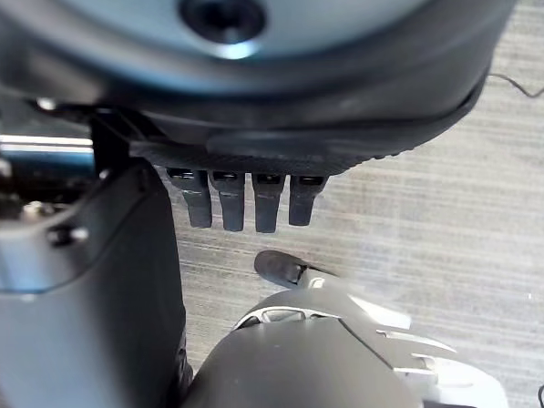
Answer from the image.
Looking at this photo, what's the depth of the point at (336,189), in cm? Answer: 63.2
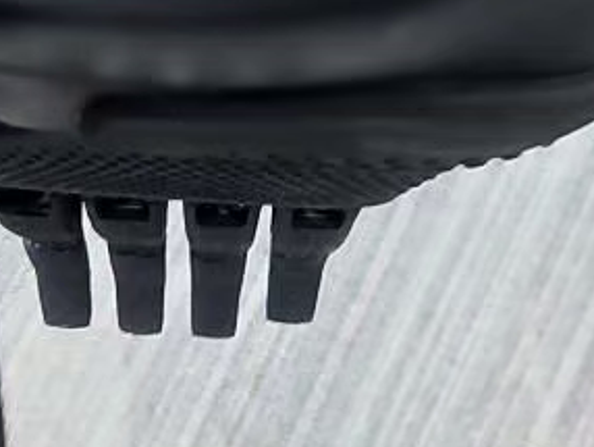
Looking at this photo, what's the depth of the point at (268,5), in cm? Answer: 5.6
